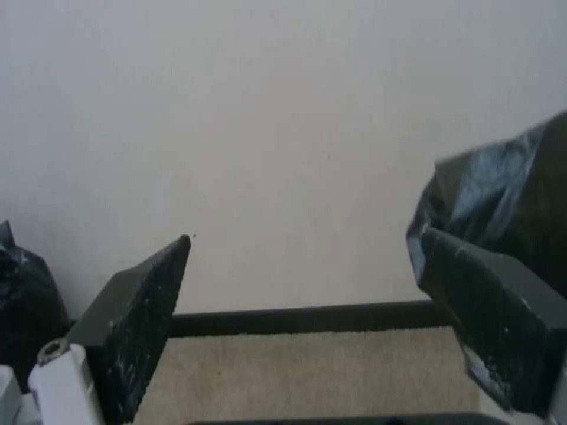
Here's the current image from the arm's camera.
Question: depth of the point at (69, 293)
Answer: About 30.8 inches

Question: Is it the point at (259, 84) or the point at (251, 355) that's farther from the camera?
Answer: The point at (251, 355)

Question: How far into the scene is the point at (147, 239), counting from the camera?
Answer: About 27.5 inches

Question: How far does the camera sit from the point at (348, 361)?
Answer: About 24.3 inches

